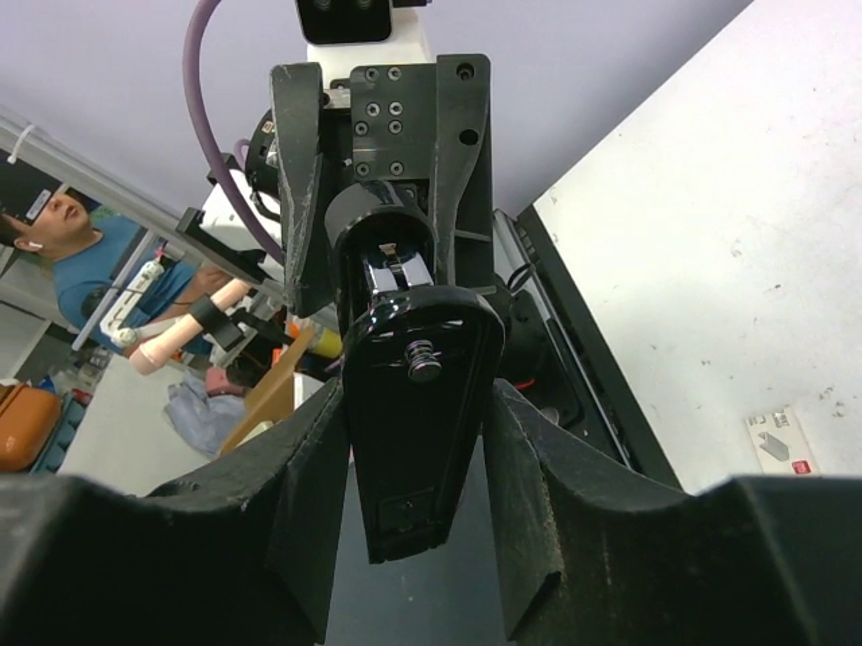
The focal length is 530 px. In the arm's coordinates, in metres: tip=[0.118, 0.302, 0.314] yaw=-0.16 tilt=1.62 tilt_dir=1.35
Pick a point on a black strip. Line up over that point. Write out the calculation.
Black strip: pixel (648, 456)
Spot straight below the gripper: (828, 616)
Gap right in the picture ≈ -0.071 m
Gap up in the picture ≈ 0.134 m
Picture right, in the arm's axes = (cos(yaw), sin(yaw)) = (cos(-0.16), sin(-0.16)) = (0.987, -0.159)
Picture up, in the arm's axes = (-sin(yaw), cos(yaw)) = (0.159, 0.987)
Move = gap right · picture right + gap up · picture up = -0.071 · (0.987, -0.159) + 0.134 · (0.159, 0.987) = (-0.049, 0.144) m
Target = tip + move = (0.118, 0.302) + (-0.049, 0.144) = (0.069, 0.446) m
Distance to move = √((-0.049)² + 0.144²) = 0.152 m
Lined up before the move (within 0.02 m)? 0.152 ≥ 0.02, so no
